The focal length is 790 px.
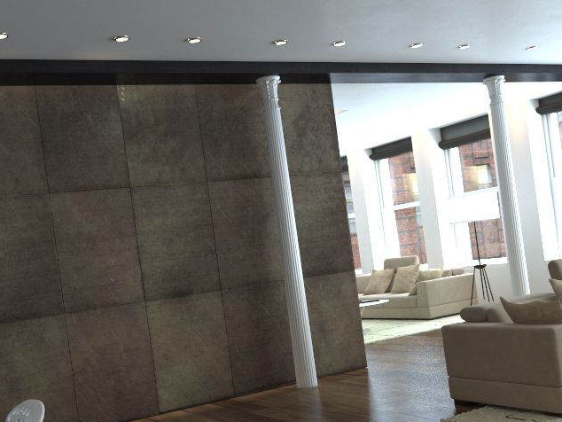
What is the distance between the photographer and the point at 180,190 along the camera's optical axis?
23.2 ft

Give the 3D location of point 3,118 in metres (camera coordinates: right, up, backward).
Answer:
(-2.25, 0.75, -6.33)

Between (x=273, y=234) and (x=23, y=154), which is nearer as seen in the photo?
(x=23, y=154)

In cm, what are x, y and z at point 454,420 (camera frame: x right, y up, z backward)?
(115, -139, -518)

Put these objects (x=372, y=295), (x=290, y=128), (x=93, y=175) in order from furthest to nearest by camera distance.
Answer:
(x=372, y=295), (x=290, y=128), (x=93, y=175)

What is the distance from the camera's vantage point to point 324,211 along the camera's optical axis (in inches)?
310

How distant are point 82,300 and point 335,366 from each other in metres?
2.65

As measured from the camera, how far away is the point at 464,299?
1180cm

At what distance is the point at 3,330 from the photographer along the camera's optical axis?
613cm

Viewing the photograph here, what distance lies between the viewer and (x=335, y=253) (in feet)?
25.9

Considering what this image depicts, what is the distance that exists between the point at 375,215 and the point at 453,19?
8.37 meters

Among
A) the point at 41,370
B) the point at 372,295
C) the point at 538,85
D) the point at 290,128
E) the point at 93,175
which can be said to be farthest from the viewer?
the point at 372,295

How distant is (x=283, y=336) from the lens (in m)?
7.47

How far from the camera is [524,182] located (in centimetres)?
1167

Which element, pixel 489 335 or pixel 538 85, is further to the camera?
pixel 538 85

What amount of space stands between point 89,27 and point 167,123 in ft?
5.56

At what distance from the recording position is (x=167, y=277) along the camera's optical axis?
6915mm

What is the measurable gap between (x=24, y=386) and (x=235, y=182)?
104 inches

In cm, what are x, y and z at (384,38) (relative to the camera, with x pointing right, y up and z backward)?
(89, 149, -699)

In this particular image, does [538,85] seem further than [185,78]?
Yes

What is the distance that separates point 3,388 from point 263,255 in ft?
8.69

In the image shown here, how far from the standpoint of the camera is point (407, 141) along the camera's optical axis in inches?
557

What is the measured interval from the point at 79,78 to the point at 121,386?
8.54 ft
